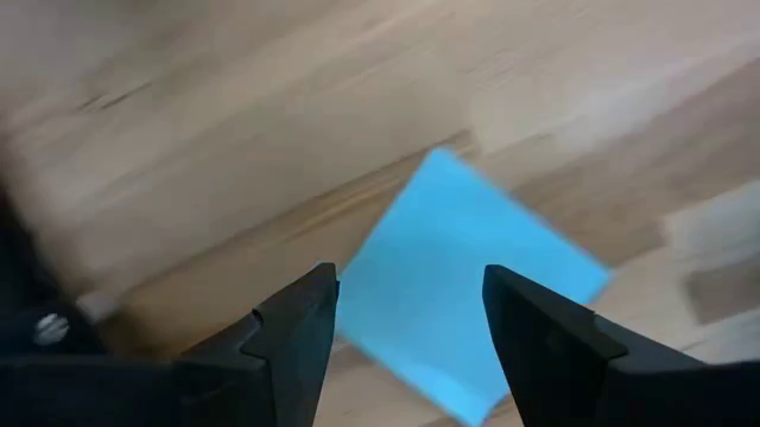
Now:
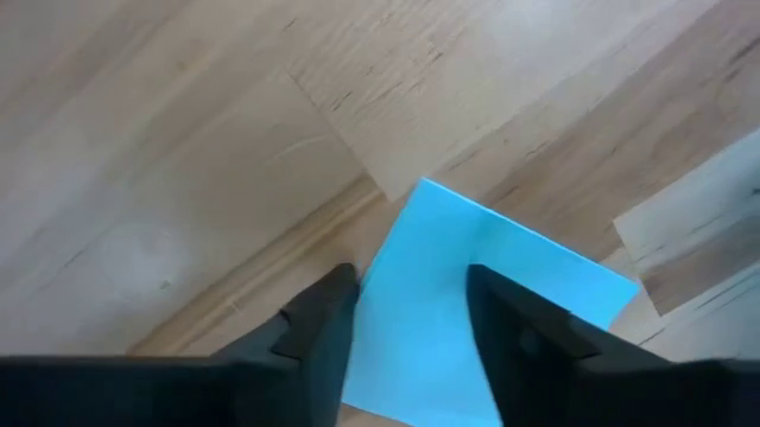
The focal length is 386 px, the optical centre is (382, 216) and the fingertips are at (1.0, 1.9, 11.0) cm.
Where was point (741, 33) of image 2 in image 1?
out of view
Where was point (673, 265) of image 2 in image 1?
[717, 273]
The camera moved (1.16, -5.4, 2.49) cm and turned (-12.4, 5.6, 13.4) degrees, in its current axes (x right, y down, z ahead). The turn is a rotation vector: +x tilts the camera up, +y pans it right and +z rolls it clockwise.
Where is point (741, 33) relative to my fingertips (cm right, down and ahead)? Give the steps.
Same point in image 1: out of view, so can't triangulate
Depth ≈ 10.1 cm
Right of the camera = (x - centre x) × depth / focal length = (741 - 382) × 10.1 / 386 = 9.4 cm
Down from the camera = (y - centre y) × depth / focal length = (33 - 216) × 10.1 / 386 = -4.8 cm
From the fingertips = (right, down, depth) - fingertips = (9.4, -4.8, 10.1) - (1.0, 1.9, 11.0) = (8.4, -6.7, -0.9) cm
Between the fingers? no
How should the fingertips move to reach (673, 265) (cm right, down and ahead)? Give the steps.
Same point in image 1: (717, 273)
Lens distortion: small
Without the rotation = (717, 273) rotated by (12.4, -5.6, -13.4) degrees = (654, 119)
Disparity in y = 119 - 265 = -146 px
Pixels from centre = 119 - 216 = -97 px
Depth = (focal length × move down - pixels from centre × move ahead) / disparity = (386 × (-5.4) - (-97) × 2.49) / (-146) = (-2084.4 - (-241.53)) / (-146) = -1842.87 / (-146) = 12.6 cm
Right of the camera ≈ 9.7 cm
Down from the camera ≈ 1.6 cm
From the fingertips = (right, down, depth) - fingertips = (9.7, 1.6, 12.6) - (1.0, 1.9, 11.0) = (8.7, -0.3, 1.6) cm
Between the fingers? no
